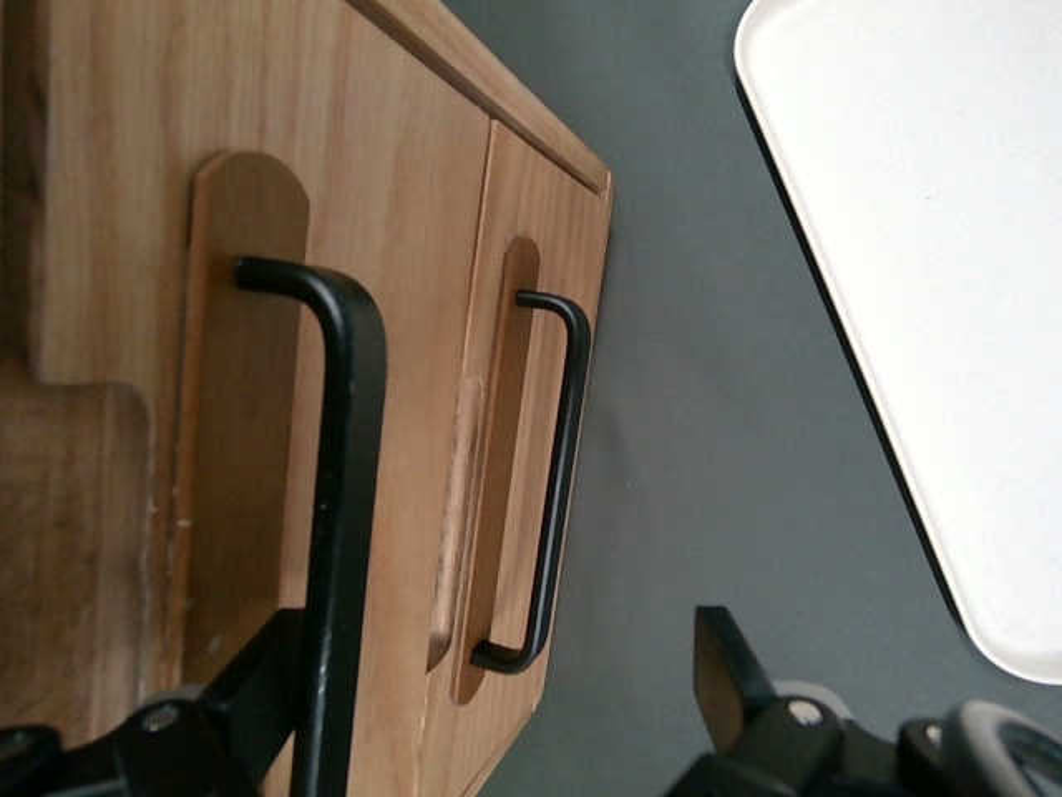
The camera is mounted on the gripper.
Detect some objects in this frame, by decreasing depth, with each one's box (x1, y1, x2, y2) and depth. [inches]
- white tray: [735, 0, 1062, 684]; 12.9 in
- wooden cabinet: [0, 0, 611, 795]; 7.7 in

